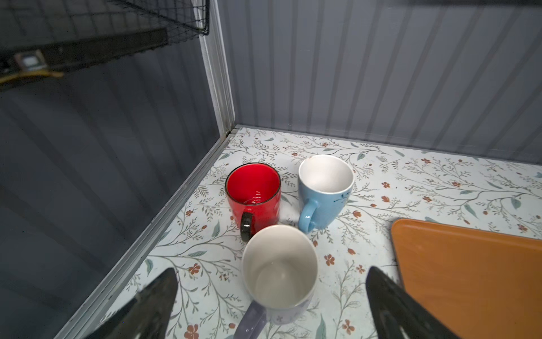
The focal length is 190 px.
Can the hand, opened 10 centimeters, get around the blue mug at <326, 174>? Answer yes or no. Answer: Yes
